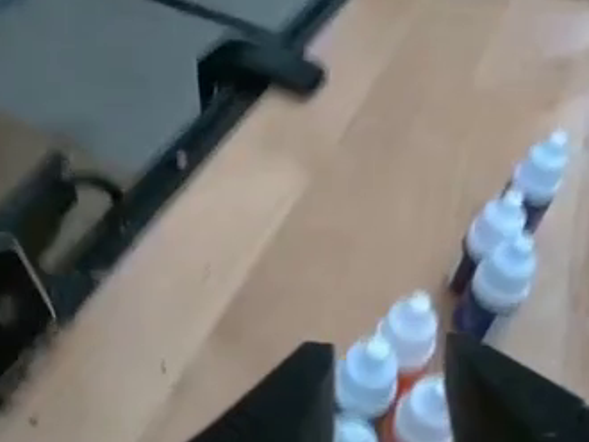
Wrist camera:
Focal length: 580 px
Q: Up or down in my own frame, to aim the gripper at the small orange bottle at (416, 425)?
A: down
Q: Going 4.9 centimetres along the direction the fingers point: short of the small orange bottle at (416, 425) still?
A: no
